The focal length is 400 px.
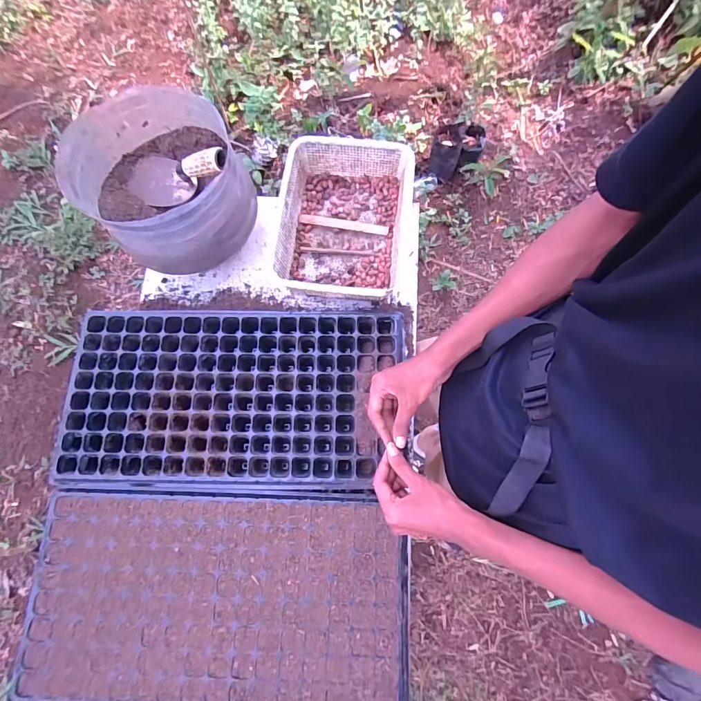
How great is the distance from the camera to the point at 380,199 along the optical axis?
29.31 inches

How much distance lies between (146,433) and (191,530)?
15.8cm

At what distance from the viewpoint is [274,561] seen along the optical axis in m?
0.560

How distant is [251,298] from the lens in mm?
716

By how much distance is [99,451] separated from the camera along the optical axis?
596mm

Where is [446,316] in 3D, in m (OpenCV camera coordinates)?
(0.349, -0.124, 1.433)

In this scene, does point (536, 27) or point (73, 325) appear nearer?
point (73, 325)

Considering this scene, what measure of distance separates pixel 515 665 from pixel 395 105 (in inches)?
79.29

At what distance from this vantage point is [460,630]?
124.0 cm

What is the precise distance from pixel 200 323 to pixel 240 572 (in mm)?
384

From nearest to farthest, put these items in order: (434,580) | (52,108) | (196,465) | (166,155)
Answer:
(196,465) → (166,155) → (434,580) → (52,108)

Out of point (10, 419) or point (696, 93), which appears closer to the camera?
point (696, 93)

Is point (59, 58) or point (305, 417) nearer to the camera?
point (305, 417)

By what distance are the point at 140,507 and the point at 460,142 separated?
1.440 m

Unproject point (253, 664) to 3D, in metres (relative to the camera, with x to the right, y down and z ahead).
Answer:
(-0.129, 0.417, 0.526)

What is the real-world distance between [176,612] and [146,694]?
0.099 meters

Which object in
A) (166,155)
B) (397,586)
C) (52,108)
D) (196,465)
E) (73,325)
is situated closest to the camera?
(397,586)

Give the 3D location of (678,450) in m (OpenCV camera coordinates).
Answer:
(0.184, 0.056, 0.222)

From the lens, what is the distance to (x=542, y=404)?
35.6cm

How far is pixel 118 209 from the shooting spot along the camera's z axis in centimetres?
63.3

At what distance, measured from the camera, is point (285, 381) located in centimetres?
64.7

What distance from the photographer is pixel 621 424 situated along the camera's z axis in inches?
10.36

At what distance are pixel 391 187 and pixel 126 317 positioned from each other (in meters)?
0.523
